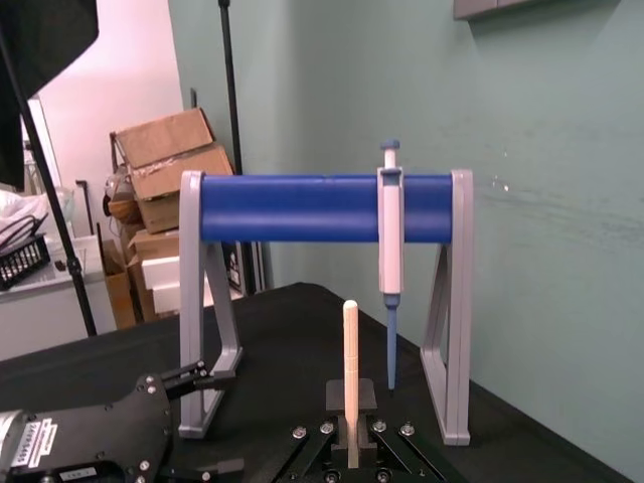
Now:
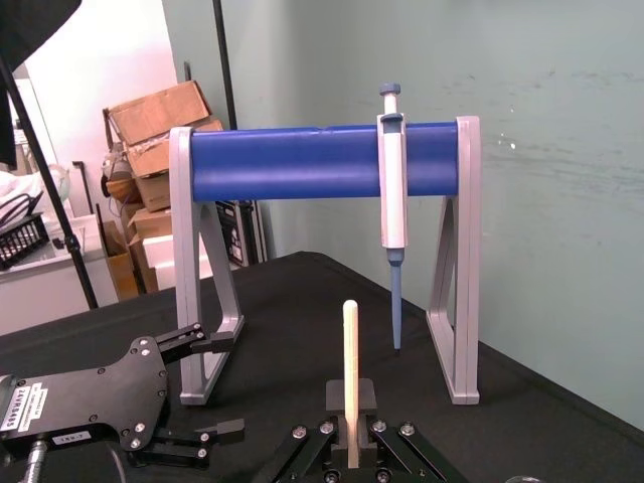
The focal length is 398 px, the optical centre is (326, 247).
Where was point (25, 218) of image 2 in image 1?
[28, 239]
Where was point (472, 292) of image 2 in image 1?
[464, 336]
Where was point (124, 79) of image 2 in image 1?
[131, 103]
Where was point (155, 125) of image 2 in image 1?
[160, 149]
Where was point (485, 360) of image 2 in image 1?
[476, 400]
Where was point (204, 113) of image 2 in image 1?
[209, 139]
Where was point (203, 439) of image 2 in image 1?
[205, 478]
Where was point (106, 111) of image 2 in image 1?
[113, 134]
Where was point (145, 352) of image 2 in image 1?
[151, 390]
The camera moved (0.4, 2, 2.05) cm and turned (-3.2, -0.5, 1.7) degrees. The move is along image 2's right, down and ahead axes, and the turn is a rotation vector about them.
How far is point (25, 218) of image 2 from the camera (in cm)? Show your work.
Match in image 1: (28, 239)
Lens distortion: small
With the camera's turn undone = (28, 239) rotated by (3.2, 0.5, -1.7) degrees = (32, 226)
Parallax in y = 226 - 218 = 8 px, too small to triangulate
Estimated depth: about 103.7 cm
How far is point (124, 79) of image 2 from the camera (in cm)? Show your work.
Match in image 1: (131, 103)
Lens distortion: small
With the camera's turn undone = (131, 103) rotated by (3.2, 0.5, -1.7) degrees = (127, 84)
Parallax in y = 84 - 79 = 5 px, too small to triangulate
Estimated depth: about 218.5 cm
